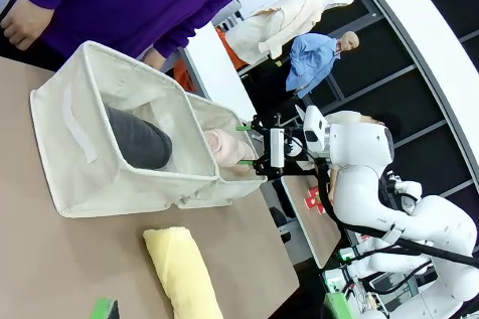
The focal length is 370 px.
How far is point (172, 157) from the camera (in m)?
0.704
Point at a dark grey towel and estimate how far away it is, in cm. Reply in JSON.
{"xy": [144, 145], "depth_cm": 60.4}
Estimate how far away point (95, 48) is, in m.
0.485
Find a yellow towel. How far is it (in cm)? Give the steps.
Pixel: (173, 251)
Opposite edges: (168, 295), (210, 279)
Apparent span = √((210 − 168)² + (295 − 279)²) = 45 px
Actual span ≈ 7.3 cm
Distance = focal length × actual span ÷ apparent span = 370 × 7.3 ÷ 45 = 60.0 cm
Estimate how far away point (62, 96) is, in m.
0.475
